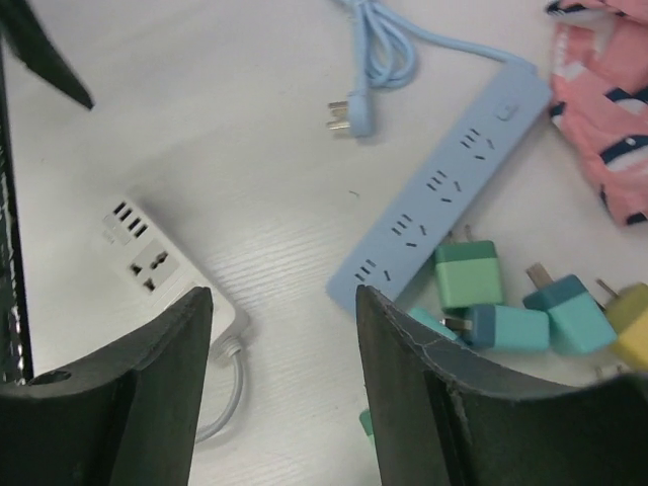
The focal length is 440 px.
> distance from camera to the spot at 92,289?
approx. 365 millimetres
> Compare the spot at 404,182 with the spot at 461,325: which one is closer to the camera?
the spot at 461,325
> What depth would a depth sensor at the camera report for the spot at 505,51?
approx. 387 millimetres
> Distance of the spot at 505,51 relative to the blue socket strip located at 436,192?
approx. 161 millimetres
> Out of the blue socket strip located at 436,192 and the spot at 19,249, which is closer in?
the blue socket strip located at 436,192
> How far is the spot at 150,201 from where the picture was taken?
approx. 385 millimetres
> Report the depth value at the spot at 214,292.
approx. 321 millimetres
